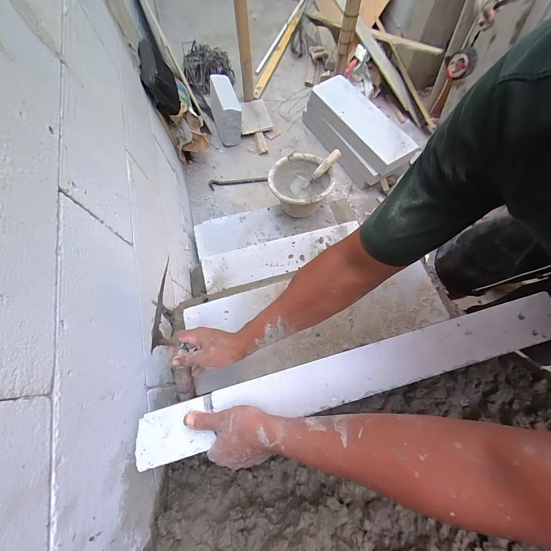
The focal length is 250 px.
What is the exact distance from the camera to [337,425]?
0.305m

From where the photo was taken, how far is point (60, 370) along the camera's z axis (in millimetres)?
318

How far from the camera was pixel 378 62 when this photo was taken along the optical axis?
1.564 m

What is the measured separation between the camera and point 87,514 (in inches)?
11.91

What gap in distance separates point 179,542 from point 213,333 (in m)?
0.327

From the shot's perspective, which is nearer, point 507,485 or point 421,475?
point 507,485

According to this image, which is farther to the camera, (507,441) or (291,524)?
(291,524)

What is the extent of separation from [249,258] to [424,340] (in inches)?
25.45

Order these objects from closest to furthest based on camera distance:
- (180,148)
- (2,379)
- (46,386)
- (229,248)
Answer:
(2,379), (46,386), (229,248), (180,148)

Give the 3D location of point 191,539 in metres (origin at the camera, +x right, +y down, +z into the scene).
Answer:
(-0.131, 0.416, 0.400)

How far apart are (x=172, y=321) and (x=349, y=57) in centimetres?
184.3

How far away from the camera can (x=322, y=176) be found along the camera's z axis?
3.460 feet

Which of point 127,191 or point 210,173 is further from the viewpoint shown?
point 210,173

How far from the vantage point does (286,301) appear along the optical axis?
412mm

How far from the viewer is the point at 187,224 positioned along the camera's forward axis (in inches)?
45.80

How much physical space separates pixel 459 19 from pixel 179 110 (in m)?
1.460

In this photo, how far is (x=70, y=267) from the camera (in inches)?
15.09

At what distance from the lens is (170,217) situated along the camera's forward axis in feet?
3.209

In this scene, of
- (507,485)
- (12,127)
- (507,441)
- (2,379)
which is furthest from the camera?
(12,127)

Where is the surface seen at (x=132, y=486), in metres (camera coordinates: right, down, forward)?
(-0.214, 0.317, 0.386)

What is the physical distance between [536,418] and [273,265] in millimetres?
736

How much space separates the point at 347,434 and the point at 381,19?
7.528 ft

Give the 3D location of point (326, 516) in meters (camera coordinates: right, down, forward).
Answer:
(0.078, 0.364, 0.377)
